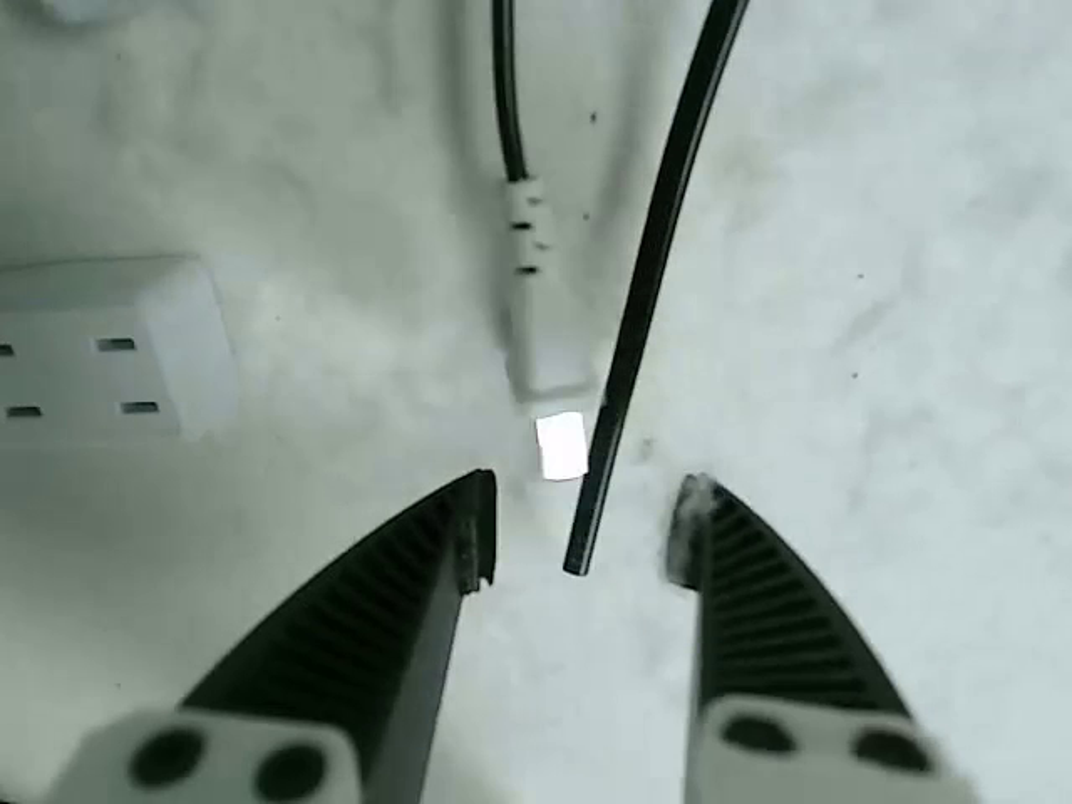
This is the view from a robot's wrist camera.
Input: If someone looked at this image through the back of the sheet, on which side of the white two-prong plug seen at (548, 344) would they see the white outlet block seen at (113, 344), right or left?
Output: right
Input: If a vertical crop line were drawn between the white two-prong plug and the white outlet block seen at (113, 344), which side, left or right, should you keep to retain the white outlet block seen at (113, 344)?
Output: left
